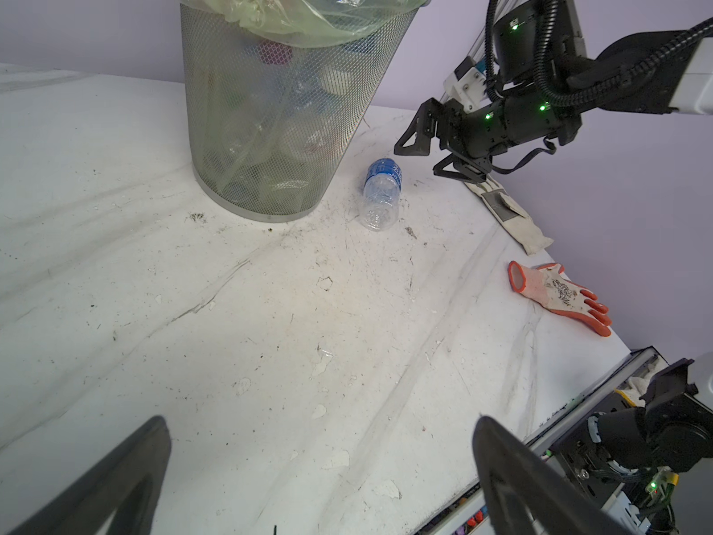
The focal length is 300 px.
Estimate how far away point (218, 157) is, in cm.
38.6
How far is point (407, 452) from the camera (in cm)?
33.0
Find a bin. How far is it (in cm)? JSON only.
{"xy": [276, 101], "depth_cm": 31.1}
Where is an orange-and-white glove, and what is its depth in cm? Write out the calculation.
Position in the image: (541, 283)
Opposite edges: (510, 262), (610, 318)
Size in the image = √((610 − 510)² + (318 − 262)²) = 115 px
Real size ≈ 21.1 cm
Distance = focal length × real size ÷ size in the image = 300 × 21.1 ÷ 115 = 55.0 cm
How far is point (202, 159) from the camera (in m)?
0.403
